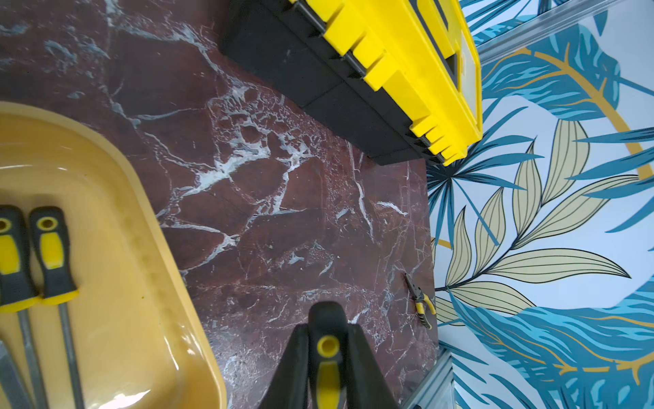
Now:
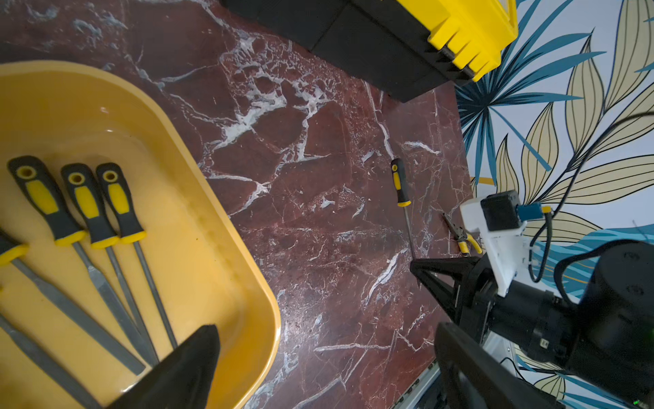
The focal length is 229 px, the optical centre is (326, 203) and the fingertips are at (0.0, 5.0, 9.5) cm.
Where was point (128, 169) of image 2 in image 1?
[74, 215]
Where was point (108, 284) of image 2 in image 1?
[9, 358]
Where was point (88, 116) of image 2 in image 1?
[34, 151]
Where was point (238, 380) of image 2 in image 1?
out of view
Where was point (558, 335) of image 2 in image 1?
out of view
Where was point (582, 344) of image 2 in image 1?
out of view
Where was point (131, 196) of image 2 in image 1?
[69, 248]
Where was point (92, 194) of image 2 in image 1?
[15, 245]
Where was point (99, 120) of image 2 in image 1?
[50, 156]
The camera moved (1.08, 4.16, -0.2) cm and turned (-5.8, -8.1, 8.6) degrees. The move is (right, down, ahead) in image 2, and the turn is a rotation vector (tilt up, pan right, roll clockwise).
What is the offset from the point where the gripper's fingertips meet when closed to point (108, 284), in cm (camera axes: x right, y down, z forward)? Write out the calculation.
Match in image 1: (9, 358)
Lens distortion: small
With the camera's turn undone = (9, 358) rotated by (5.8, 8.1, -8.6) degrees = (121, 341)
Shift in y = 341 - 284 = 57 px
Pixels from centre = 341 - 203 = 138 px
Depth = (focal length * move down - pixels from centre * move ahead) / shift = (229 * 4.16 - 138 * (-0.2)) / 57 = (952.64 - (-27.6)) / 57 = 980.24 / 57 = 17.2 cm
Right of the camera: about -16.5 cm
Down from the camera: about 5.7 cm
From the fingertips = (right, down, depth) - fingertips = (-16.5, 5.7, 17.2) - (0.0, 5.0, 9.5) = (-16.5, 0.7, 7.7) cm
Would closing now pinch that exact spot? no
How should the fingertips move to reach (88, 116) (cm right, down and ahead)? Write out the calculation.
Match in image 1: (34, 151)
Lens distortion: small
With the camera's turn undone = (34, 151) rotated by (5.8, 8.1, -8.6) degrees = (97, 172)
Shift in y = 172 - 116 = 56 px
Pixels from centre = 172 - 203 = -31 px
Depth = (focal length * move down - pixels from centre * move ahead) / shift = (229 * 4.16 - (-31) * (-0.2)) / 56 = (952.64 - 6.2) / 56 = 946.44 / 56 = 16.9 cm
Right of the camera: about -17.7 cm
Down from the camera: about -6.1 cm
From the fingertips = (right, down, depth) - fingertips = (-17.7, -6.1, 16.9) - (0.0, 5.0, 9.5) = (-17.7, -11.1, 7.4) cm
Would closing now pinch that exact spot? no
